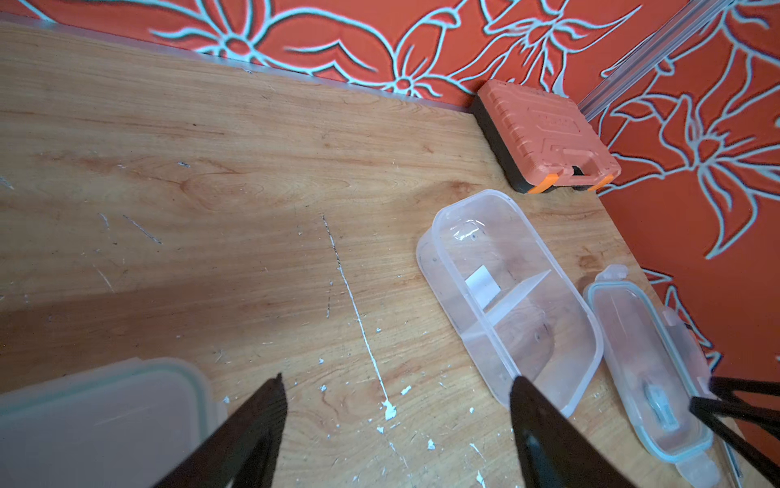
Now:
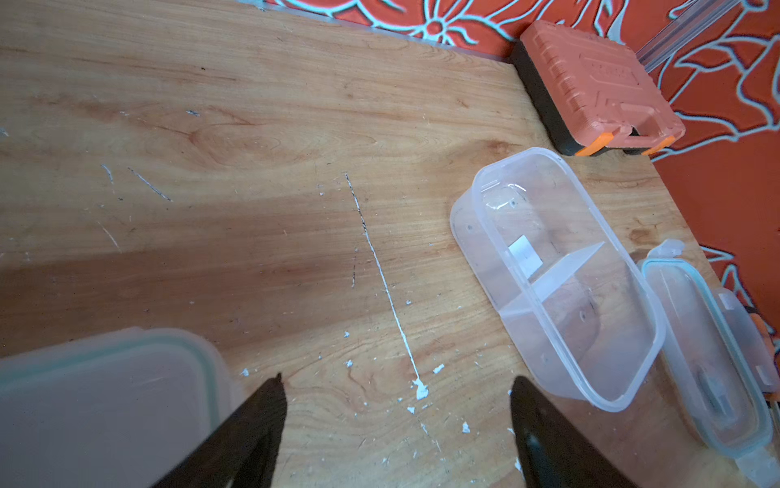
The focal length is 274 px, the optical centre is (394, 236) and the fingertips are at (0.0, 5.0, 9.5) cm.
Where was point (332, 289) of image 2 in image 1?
[308, 320]
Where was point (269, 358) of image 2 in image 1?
[249, 386]
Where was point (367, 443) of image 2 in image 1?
[339, 463]
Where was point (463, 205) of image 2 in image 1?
[428, 239]
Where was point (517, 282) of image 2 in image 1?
[472, 308]
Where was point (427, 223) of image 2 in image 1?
[396, 257]
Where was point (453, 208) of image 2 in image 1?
[419, 242]
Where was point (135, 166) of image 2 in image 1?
[130, 213]
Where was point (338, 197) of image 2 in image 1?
[315, 236]
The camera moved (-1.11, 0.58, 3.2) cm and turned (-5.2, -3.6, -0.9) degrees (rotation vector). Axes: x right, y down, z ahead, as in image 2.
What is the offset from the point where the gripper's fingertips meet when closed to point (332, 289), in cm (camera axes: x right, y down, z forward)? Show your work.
Match in image 1: (308, 320)
Lens distortion: small
Without the rotation = (308, 320) rotated by (5.2, 3.6, 0.9) degrees = (327, 291)
Parallax in x = 327 − 332 = -5 px, too small to triangulate
Estimated depth ≈ 20.6 cm
Right of the camera ≈ -4.7 cm
Down from the camera ≈ 3.8 cm
From the fingertips = (right, down, depth) − fingertips = (-4.7, 3.8, 20.6) − (0.0, 5.0, 9.5) = (-4.7, -1.2, 11.1) cm
If I closed now, would that point be between the fingertips? no
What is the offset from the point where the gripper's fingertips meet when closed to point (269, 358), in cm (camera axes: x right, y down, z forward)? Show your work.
Match in image 1: (249, 386)
Lens distortion: small
Without the rotation = (249, 386) rotated by (5.2, 3.6, 0.9) degrees = (274, 349)
Parallax in y = 349 − 358 = -9 px, too small to triangulate
Estimated depth ≈ 17.6 cm
Right of the camera ≈ -8.1 cm
Down from the camera ≈ 7.4 cm
From the fingertips = (right, down, depth) − fingertips = (-8.1, 7.4, 17.6) − (0.0, 5.0, 9.5) = (-8.1, 2.4, 8.1) cm
If I closed now, would that point be between the fingertips? no
